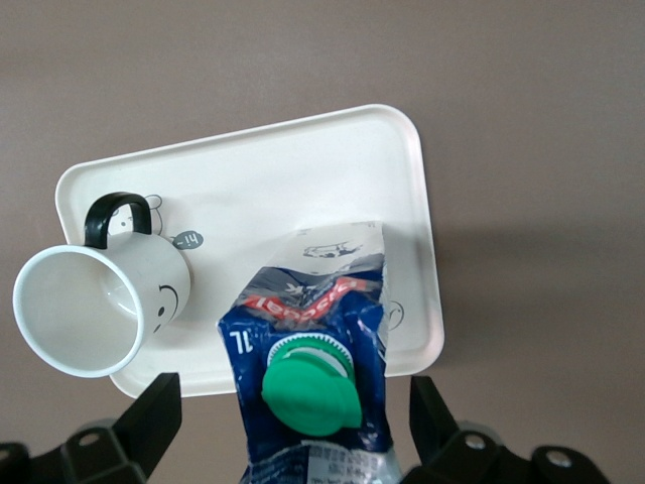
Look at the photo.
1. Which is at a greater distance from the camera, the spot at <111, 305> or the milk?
the spot at <111, 305>
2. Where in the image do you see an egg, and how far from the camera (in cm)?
no egg visible
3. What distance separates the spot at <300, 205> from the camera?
about 32 centimetres
